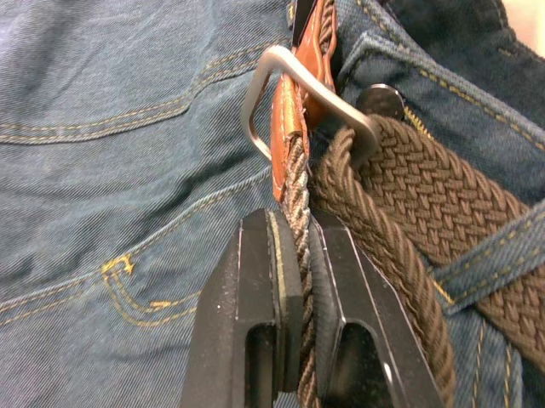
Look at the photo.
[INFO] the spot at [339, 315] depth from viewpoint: 57 mm
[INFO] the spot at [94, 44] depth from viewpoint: 177 mm
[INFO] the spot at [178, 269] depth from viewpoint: 115 mm
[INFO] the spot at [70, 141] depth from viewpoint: 159 mm
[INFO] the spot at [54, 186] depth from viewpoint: 150 mm
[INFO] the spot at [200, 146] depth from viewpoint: 122 mm
